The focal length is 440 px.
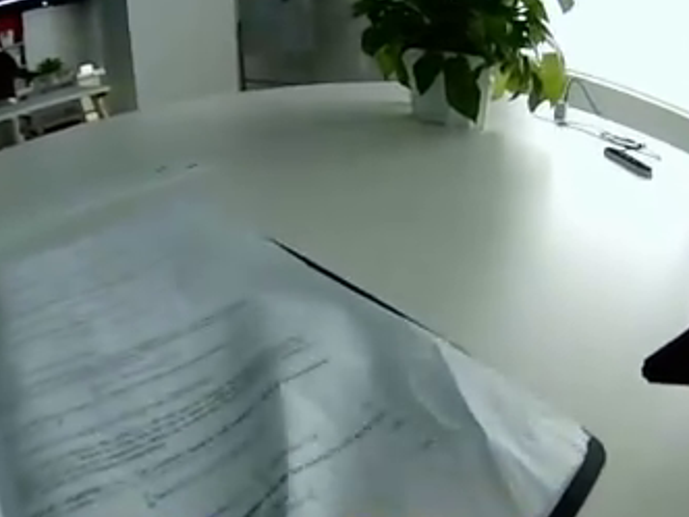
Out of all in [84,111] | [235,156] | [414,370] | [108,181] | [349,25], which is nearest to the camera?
[414,370]

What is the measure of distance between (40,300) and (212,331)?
111 mm

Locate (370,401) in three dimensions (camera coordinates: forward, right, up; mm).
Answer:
(157, 10, -53)

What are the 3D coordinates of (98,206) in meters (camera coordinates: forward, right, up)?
(0.359, -0.224, 0.056)

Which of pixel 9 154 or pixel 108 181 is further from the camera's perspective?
pixel 9 154

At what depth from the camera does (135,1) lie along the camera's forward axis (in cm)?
210.3

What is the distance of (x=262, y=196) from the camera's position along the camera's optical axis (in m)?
0.371

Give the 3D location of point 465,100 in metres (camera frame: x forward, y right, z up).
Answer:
(0.609, 0.185, 0.238)

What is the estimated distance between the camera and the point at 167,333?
18.8 cm

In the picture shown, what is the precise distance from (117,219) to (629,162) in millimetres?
794

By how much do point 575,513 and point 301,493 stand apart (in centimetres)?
10.2

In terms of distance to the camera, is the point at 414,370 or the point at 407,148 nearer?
the point at 414,370

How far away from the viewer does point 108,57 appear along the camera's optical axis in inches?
96.52

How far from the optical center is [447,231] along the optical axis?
0.322 meters

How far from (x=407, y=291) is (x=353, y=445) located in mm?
120

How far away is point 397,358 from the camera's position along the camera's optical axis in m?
0.179

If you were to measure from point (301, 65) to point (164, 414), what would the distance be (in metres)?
3.331

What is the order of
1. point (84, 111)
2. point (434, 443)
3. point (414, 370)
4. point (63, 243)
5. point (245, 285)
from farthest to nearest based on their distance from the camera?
point (84, 111) > point (63, 243) > point (245, 285) > point (414, 370) > point (434, 443)

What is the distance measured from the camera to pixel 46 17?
15.149ft

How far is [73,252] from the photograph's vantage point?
254 millimetres

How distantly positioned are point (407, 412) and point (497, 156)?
479 millimetres

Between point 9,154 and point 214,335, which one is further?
point 9,154

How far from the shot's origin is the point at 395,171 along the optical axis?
0.448 metres
